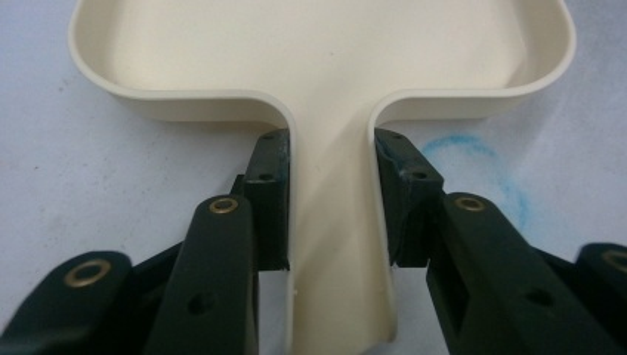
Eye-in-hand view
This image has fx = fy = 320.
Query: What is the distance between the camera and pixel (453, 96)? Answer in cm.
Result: Its depth is about 9.3 cm.
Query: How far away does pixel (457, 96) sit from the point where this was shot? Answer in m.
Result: Depth: 0.093 m.
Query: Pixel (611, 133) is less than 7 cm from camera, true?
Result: No
